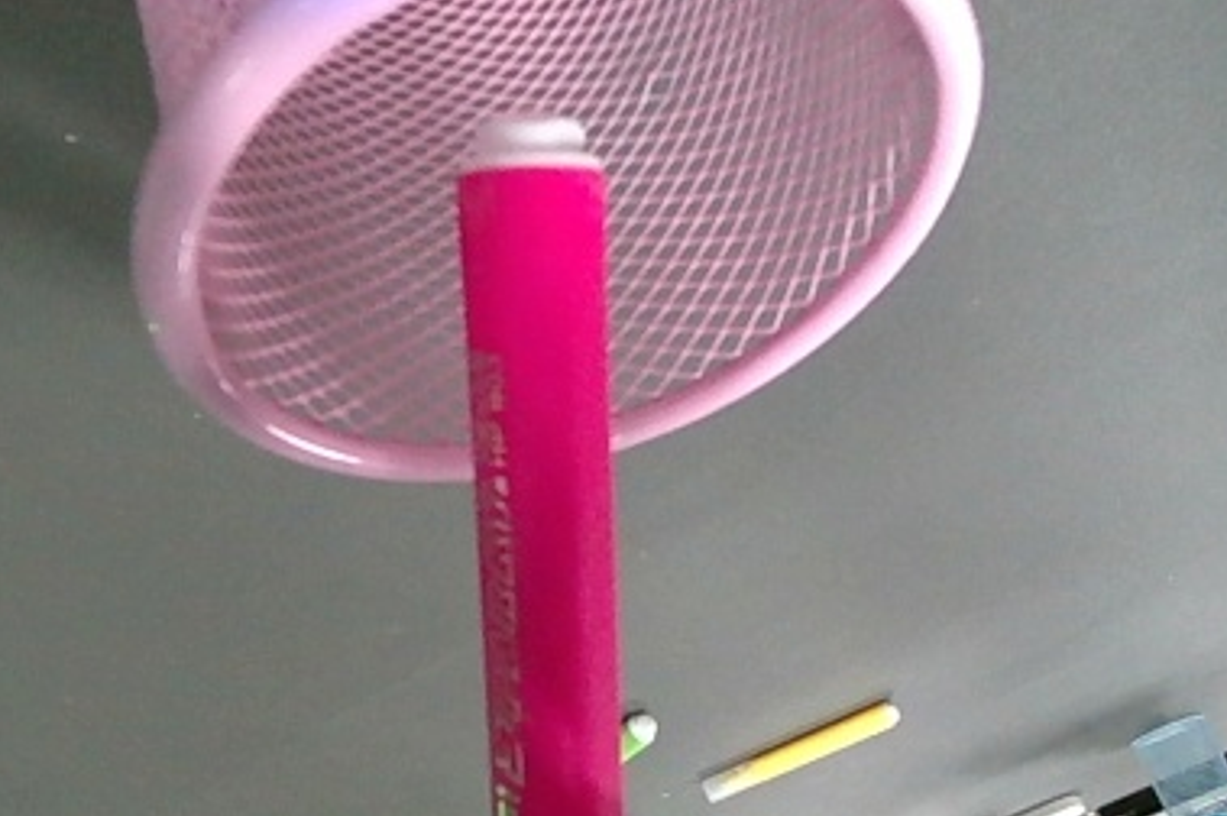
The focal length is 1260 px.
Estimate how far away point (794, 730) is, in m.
0.768
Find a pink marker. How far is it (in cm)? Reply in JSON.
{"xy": [529, 179], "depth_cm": 11.7}
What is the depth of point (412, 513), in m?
0.374
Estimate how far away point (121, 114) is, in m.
0.217
